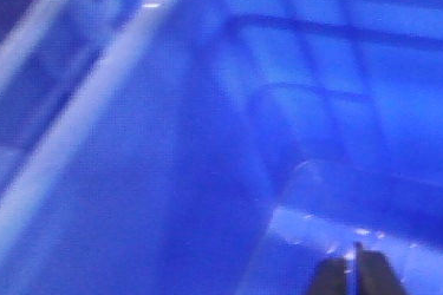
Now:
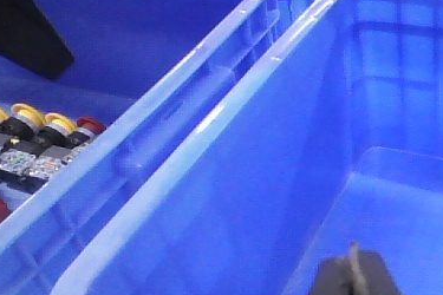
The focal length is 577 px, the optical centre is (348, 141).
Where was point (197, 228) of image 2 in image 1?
out of view
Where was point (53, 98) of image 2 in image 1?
out of view
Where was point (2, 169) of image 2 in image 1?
out of view
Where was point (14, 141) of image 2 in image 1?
out of view
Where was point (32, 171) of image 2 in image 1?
out of view
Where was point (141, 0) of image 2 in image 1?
out of view
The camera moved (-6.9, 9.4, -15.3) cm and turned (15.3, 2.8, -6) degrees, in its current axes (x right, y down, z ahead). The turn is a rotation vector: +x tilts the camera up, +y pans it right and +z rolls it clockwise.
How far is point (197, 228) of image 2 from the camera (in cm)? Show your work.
In image 1: out of view, so can't triangulate
Depth by eye ~ 28.3 cm
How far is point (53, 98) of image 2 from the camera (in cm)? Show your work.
In image 1: out of view, so can't triangulate
Depth by eye ~ 61.4 cm
